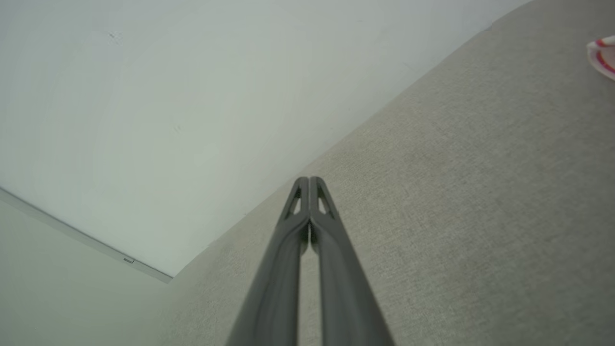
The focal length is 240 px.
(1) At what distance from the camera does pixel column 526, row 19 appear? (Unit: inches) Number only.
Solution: 11.6
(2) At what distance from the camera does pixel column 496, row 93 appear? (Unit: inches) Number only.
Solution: 9.4
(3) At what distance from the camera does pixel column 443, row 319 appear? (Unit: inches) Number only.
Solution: 5.8
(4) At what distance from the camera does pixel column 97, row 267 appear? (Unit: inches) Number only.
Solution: 34.0
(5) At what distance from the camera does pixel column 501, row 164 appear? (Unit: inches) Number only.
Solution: 7.3
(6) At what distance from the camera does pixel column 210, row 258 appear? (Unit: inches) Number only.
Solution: 20.6
